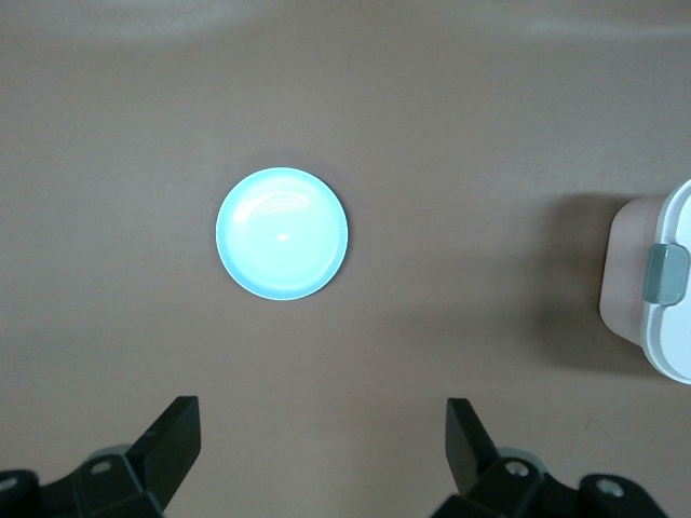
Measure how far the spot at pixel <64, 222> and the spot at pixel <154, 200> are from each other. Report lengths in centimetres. 14.2
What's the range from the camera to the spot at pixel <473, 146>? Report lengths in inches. 23.0
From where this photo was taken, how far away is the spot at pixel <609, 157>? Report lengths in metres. 0.579
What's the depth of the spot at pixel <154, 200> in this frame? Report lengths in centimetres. 60.5
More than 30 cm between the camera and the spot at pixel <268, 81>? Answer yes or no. Yes.
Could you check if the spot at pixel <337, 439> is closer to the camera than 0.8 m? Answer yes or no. Yes.
